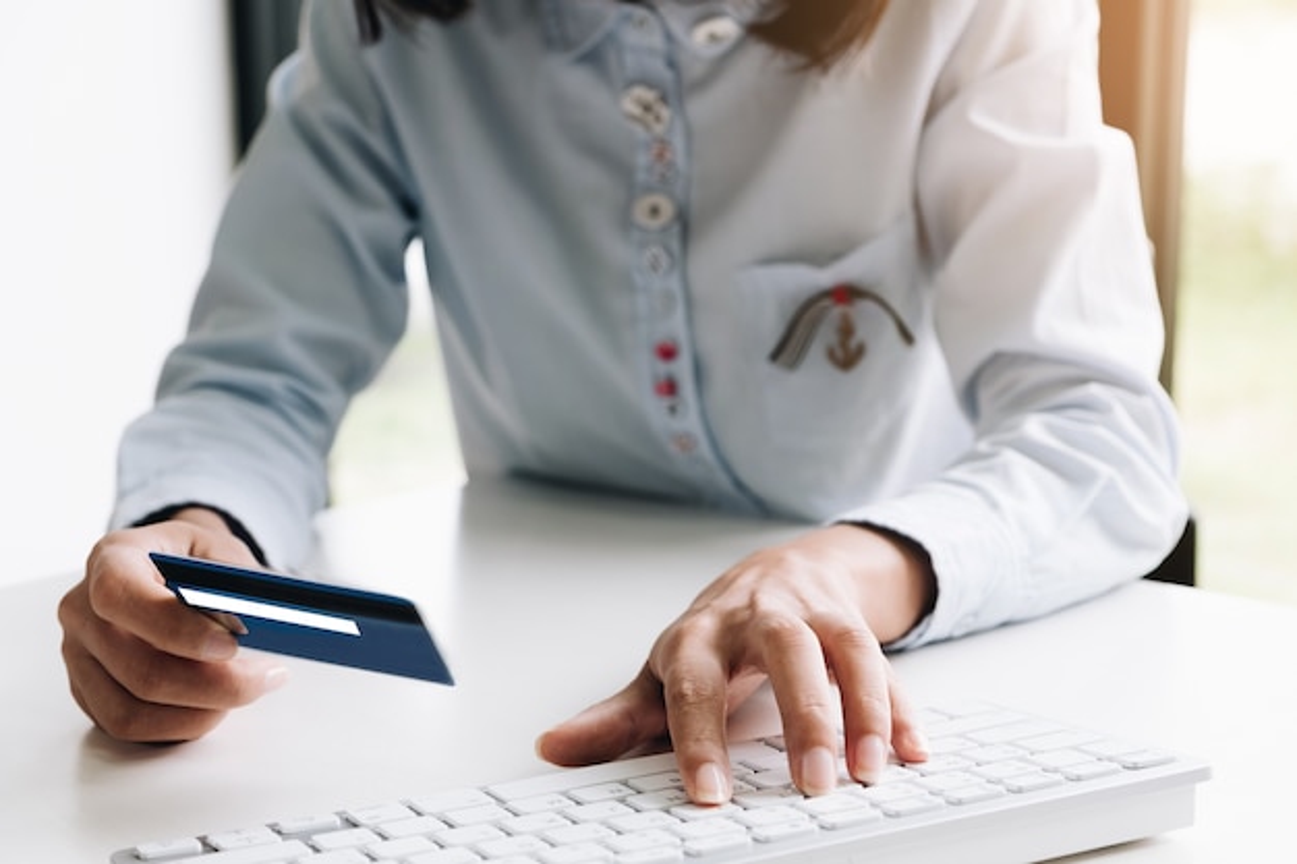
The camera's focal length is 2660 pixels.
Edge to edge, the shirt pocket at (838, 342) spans 4.5 inches.
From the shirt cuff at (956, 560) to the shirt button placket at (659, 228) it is 11.5 inches.
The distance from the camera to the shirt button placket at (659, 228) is 47.8 inches.
